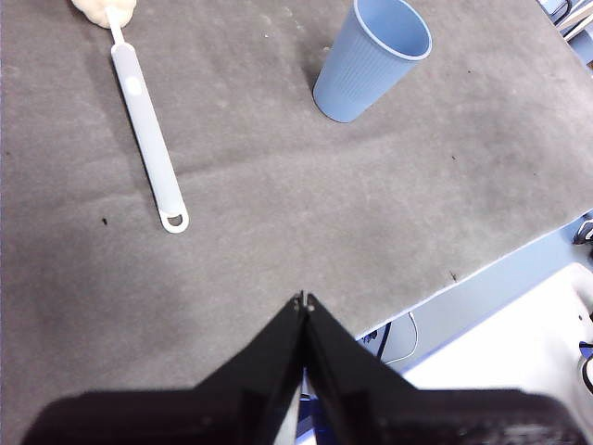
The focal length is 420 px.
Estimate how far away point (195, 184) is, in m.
0.341
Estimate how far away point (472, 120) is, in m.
0.565
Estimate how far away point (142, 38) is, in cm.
38.5
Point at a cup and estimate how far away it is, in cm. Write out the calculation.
Pixel: (377, 62)
Edges: (341, 30), (390, 86)
Size in pixels = √((390 - 341)² + (86 - 30)²) = 74 px
Physical size ≈ 6.8 cm
Distance from the camera = focal length · physical size / size in pixels = 420 · 6.8 / 74 = 38.6 cm
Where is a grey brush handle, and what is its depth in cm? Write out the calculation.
Pixel: (155, 155)
Edges: (121, 43), (179, 232)
Size in pixels = √((179 - 121)² + (232 - 43)²) = 198 px
Physical size ≈ 16.4 cm
Distance from the camera = focal length · physical size / size in pixels = 420 · 16.4 / 198 = 34.8 cm
